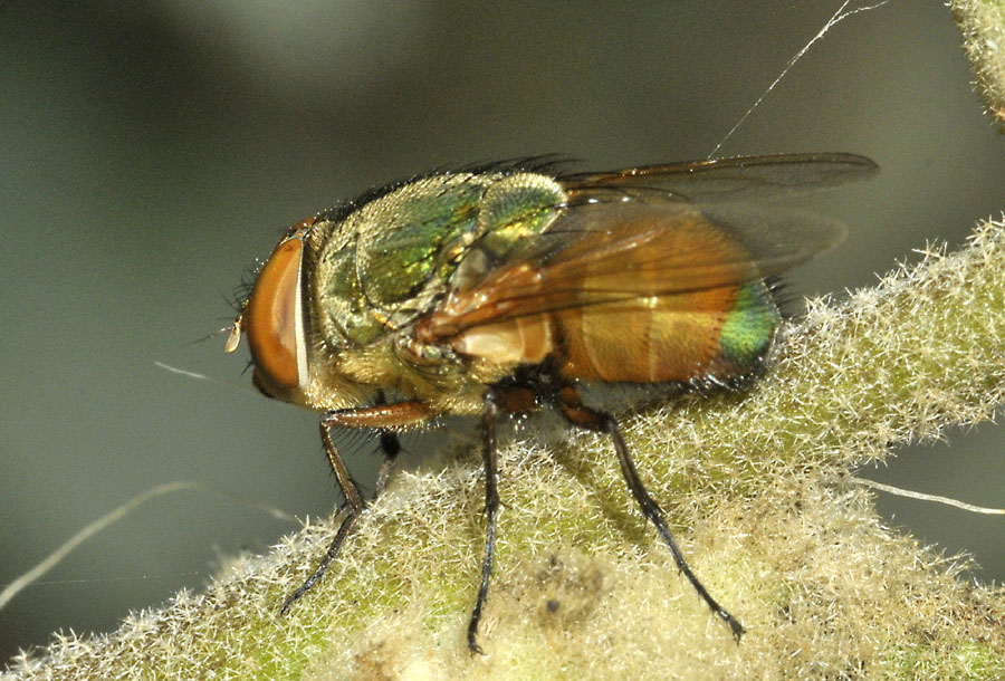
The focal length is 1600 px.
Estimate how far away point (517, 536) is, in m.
0.023
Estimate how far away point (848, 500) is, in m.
0.023
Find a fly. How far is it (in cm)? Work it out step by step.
Position in the image: (529, 305)
Endpoints: (230, 349), (842, 233)
Size in the image = √((842 - 230)² + (349 - 233)²) = 623 px
Physical size ≈ 1.1 cm
Depth = focal length · physical size / size in the image = 1600 · 1.1 / 623 = 2.8 cm
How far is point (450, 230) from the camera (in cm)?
2.7
